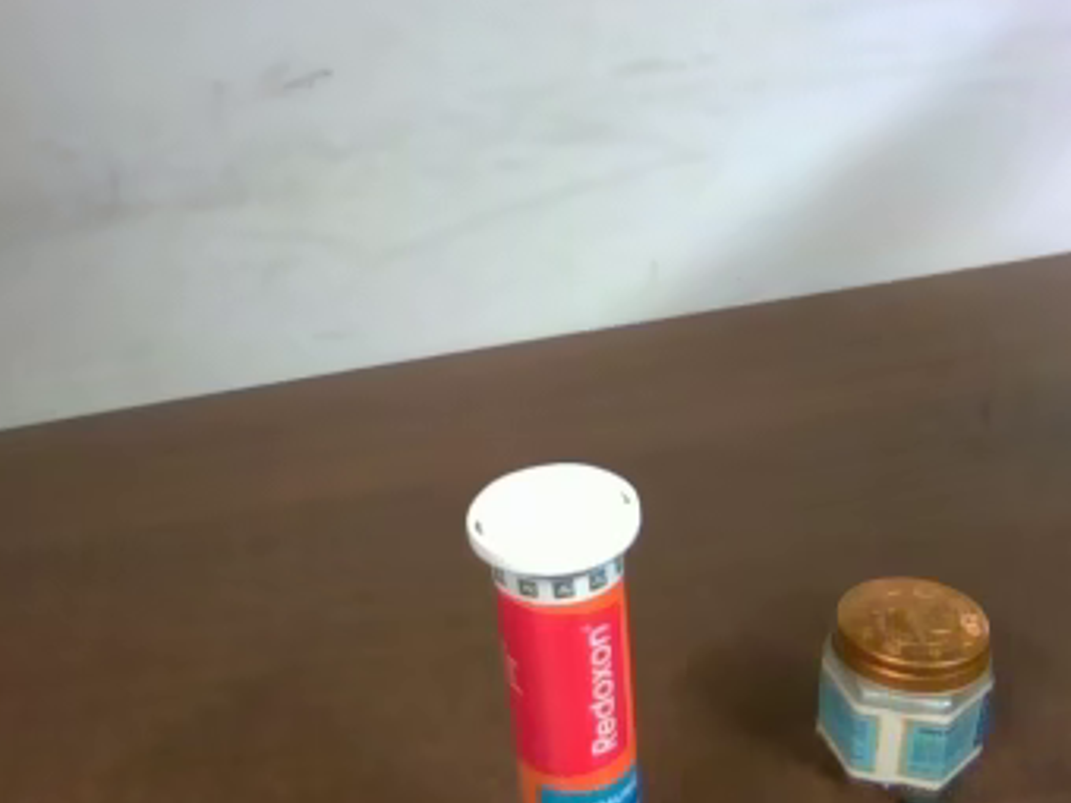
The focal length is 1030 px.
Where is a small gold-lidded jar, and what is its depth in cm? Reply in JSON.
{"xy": [905, 669], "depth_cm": 27.2}
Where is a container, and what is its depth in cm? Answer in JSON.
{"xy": [555, 514], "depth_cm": 20.0}
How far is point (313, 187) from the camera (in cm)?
58.6
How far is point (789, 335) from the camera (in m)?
0.572
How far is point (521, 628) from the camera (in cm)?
19.9
